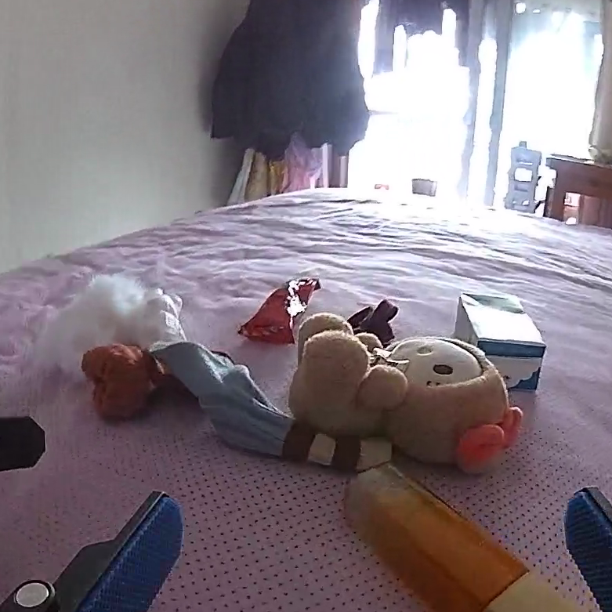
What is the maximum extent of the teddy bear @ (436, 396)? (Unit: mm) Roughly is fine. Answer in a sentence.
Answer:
I'd say 119 mm.
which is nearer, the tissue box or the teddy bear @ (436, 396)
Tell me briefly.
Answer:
Closer: the teddy bear
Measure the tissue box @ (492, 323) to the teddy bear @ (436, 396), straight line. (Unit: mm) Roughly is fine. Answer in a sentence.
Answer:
That's roughly 145 mm.
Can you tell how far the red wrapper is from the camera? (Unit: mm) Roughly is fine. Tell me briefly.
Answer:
Somewhere near 364 mm.
